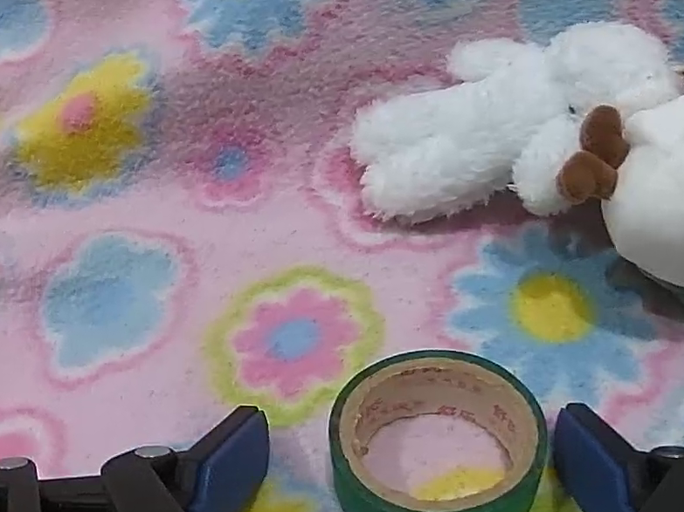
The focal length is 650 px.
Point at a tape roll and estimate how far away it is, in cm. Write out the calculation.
Location: (458, 385)
Endpoints: (331, 453), (546, 453)
Span in the image = 546 - 331 = 215 px
Physical span ~ 4.5 cm
Depth = focal length * physical span / span in the image = 650 * 4.5 / 215 = 13.6 cm
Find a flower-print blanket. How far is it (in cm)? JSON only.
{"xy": [36, 195], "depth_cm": 20.4}
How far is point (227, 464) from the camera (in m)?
0.117
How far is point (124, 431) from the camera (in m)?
0.150
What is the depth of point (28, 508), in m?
0.074
